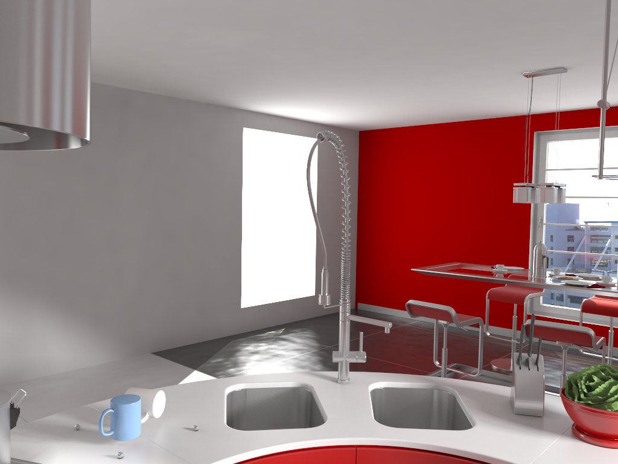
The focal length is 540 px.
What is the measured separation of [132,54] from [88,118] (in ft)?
10.7

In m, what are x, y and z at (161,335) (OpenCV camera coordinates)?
(-1.52, 1.06, 5.50)

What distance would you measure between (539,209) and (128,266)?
15.0 ft

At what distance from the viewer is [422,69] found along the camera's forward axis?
13.7ft

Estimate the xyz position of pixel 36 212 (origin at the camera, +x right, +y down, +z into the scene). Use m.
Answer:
(-2.31, -0.17, 4.54)

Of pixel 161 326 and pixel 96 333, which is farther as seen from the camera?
pixel 161 326

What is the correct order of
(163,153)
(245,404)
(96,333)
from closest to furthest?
1. (245,404)
2. (96,333)
3. (163,153)

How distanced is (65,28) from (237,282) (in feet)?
18.0

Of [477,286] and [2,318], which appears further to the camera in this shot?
[477,286]

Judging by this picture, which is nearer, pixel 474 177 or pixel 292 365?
pixel 292 365

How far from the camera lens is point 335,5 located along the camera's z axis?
2.85 meters

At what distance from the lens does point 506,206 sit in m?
6.35

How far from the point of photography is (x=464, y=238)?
6.72 meters

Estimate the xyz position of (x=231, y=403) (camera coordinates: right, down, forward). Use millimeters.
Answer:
(-281, 622, 1940)

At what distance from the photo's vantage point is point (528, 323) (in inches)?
129

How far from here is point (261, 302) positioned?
6.62 meters

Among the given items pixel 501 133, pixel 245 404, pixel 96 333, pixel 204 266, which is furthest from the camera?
pixel 501 133

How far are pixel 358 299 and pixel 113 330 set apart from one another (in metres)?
3.79

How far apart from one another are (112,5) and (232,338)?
397 centimetres

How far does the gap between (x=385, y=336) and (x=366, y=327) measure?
0.46 metres

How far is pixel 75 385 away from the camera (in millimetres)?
4436

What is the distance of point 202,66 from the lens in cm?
419

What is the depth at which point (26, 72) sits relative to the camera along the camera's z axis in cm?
76
